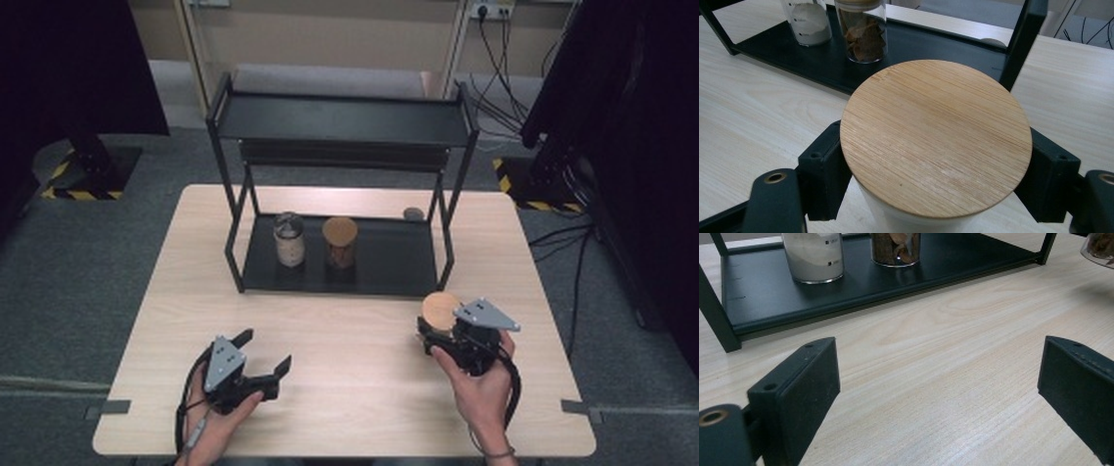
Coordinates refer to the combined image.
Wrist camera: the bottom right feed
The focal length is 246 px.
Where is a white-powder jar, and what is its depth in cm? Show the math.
Pixel: (810, 240)
Edge pixels: (783, 241), (840, 233)
Apparent size = √((840 − 783)² + (241 − 233)²) = 58 px
Real size ≈ 5.4 cm
Distance from the camera = focal length × real size ÷ apparent size = 246 × 5.4 ÷ 58 = 22.9 cm
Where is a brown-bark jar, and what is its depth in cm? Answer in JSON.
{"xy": [897, 233], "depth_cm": 28.3}
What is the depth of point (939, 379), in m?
0.171
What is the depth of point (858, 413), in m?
0.147
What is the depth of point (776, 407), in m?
0.060
